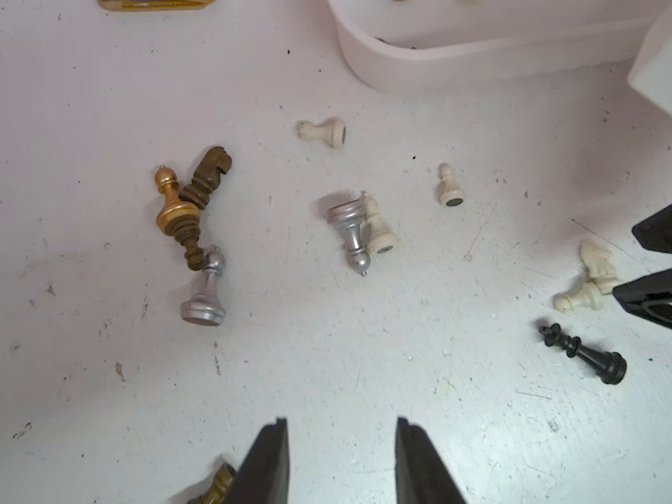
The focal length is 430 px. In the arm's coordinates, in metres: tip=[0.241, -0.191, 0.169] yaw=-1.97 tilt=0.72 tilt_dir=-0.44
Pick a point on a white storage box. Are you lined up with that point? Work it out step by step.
White storage box: pixel (485, 49)
Where the gripper would land if lowered vertically: (329, 373)
Gap right in the image ≈ 0.080 m
Gap up in the image ≈ 0.155 m
Image right, in the arm's axes = (cos(yaw), sin(yaw)) = (cos(-1.97), sin(-1.97)) = (-0.389, -0.921)
Image up, in the arm's axes = (-sin(yaw), cos(yaw)) = (0.921, -0.389)
Move = gap right * image right + gap up * image up = 0.080 * (-0.389, -0.921) + 0.155 * (0.921, -0.389) = (0.112, -0.134) m
New position = tip + move = (0.241, -0.191) + (0.112, -0.134) = (0.353, -0.325) m
Distance to move = sqrt(0.112^2 + (-0.134)^2) = 0.175 m
Lined up (within 0.02 m)? 0.175 >= 0.02, so no
